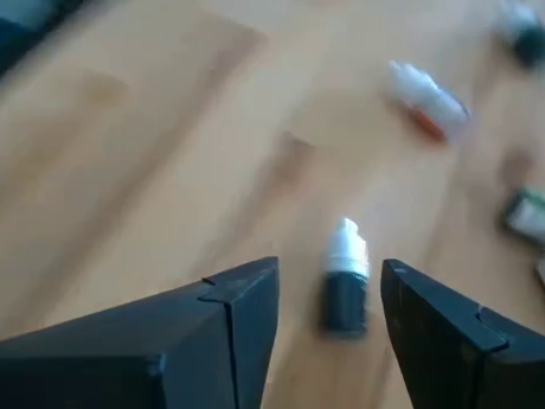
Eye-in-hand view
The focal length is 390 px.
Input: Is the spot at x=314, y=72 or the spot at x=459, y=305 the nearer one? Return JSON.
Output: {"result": "spot at x=459, y=305"}
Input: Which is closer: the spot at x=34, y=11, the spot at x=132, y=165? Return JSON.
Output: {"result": "spot at x=132, y=165"}
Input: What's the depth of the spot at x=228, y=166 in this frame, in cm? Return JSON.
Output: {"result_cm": 18.7}
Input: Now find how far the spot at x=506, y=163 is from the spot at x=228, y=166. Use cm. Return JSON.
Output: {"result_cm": 14.4}
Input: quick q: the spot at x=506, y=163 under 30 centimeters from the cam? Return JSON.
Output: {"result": true}
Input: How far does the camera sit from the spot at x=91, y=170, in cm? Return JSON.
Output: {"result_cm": 18.4}
